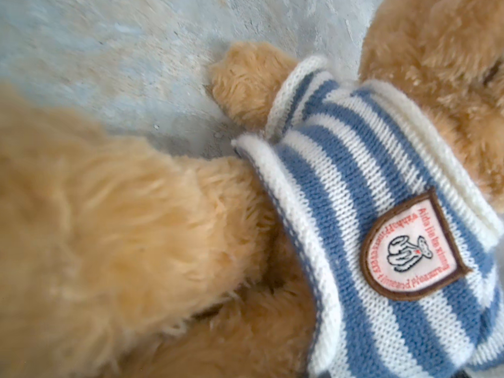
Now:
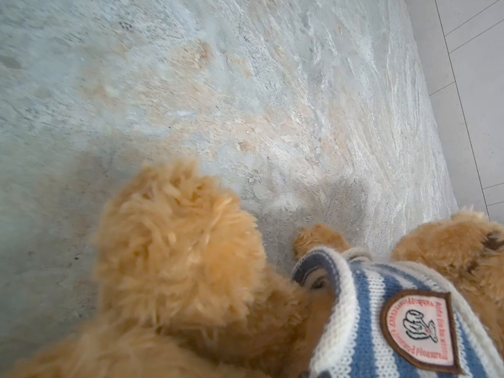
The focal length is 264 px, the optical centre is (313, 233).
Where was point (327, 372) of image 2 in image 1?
moved
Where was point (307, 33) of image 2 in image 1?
out of view
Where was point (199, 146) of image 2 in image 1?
[145, 77]
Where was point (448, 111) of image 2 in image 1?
hidden
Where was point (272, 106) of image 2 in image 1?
hidden
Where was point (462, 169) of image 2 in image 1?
hidden
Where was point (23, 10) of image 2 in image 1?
out of view
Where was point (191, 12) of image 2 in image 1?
out of view
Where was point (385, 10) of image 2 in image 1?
out of view
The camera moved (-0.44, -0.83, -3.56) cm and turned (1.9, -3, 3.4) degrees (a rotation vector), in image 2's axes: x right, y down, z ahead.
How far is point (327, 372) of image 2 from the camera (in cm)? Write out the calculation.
Match in image 1: it moved, so can't triangulate
Estimated depth: about 9.1 cm
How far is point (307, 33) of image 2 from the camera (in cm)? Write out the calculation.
Match in image 1: out of view, so can't triangulate
Estimated depth: about 27.7 cm
